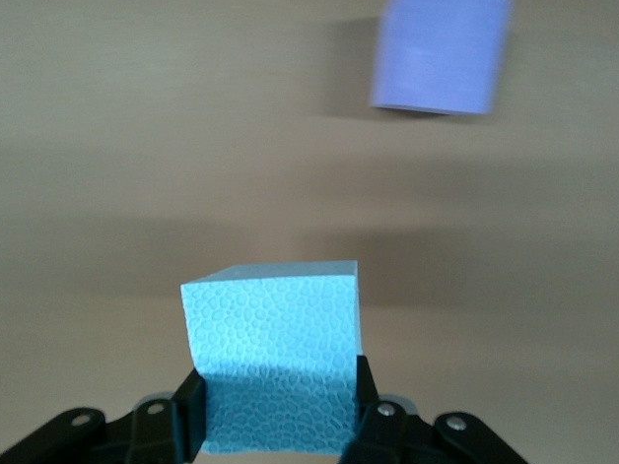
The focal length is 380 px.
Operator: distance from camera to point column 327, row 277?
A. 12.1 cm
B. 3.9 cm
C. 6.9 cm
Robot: A. 12.1 cm
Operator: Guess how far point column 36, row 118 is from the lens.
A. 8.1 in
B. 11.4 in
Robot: B. 11.4 in
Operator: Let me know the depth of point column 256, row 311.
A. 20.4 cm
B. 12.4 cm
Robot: B. 12.4 cm
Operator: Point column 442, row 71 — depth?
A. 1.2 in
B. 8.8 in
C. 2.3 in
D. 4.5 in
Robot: B. 8.8 in
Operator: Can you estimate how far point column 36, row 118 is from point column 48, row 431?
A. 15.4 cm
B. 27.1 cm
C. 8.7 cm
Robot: B. 27.1 cm
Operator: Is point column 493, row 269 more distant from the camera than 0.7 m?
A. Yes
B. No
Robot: B. No
